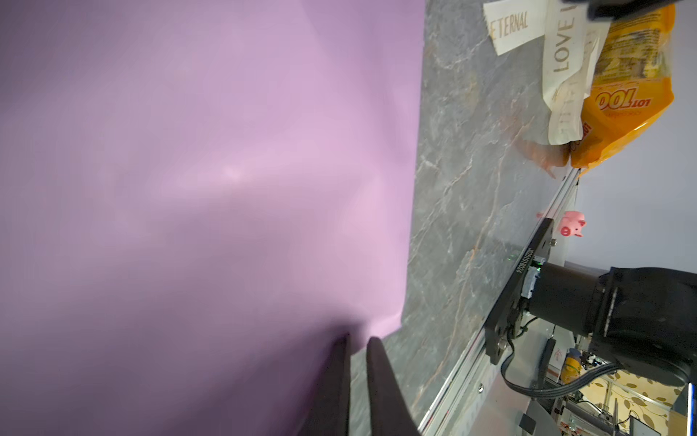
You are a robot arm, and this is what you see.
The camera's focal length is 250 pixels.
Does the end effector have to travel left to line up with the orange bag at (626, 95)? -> No
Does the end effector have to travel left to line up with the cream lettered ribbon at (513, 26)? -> No
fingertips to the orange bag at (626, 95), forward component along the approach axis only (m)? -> Approx. 0.222 metres
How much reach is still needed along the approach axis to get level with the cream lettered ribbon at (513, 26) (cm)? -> Approx. 12.2 centimetres
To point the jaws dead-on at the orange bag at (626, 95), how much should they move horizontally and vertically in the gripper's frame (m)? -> 0.297 metres right, then 0.078 metres up
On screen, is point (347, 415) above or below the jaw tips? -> Below
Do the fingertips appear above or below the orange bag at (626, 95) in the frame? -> Below
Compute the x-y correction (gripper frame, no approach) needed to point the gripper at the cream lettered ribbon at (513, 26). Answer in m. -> 0.102 metres right, then 0.117 metres up
